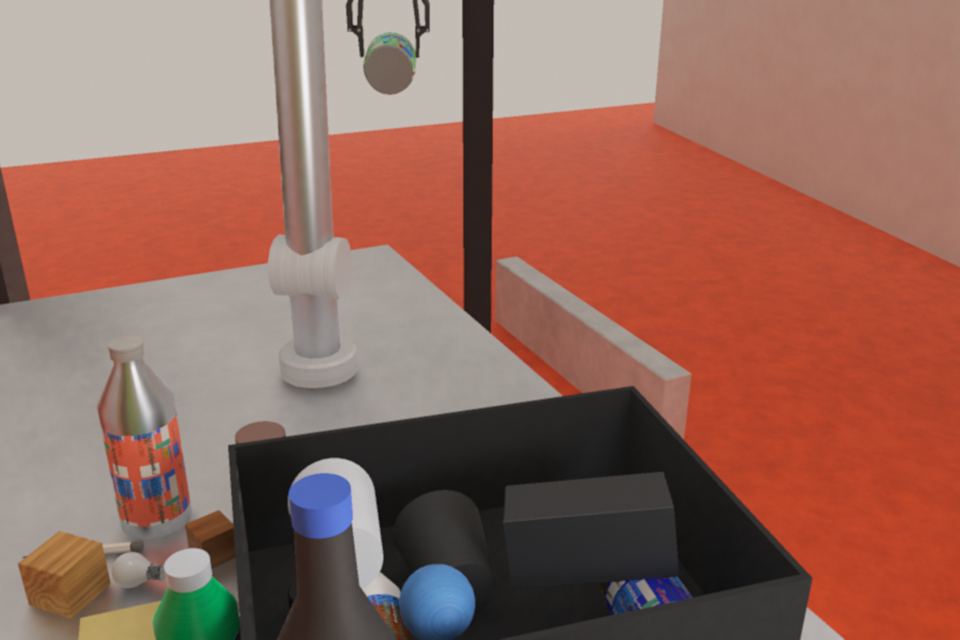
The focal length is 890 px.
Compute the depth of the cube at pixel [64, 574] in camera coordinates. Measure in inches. Somewhere near 29.7 in.
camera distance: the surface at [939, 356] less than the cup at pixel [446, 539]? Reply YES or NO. NO.
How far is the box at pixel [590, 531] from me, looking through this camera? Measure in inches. Roughly 27.7 in from the viewpoint.
